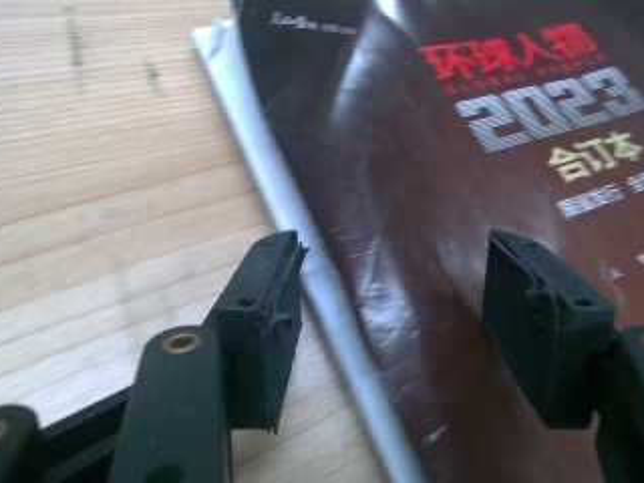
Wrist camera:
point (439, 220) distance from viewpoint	11 cm
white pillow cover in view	NO
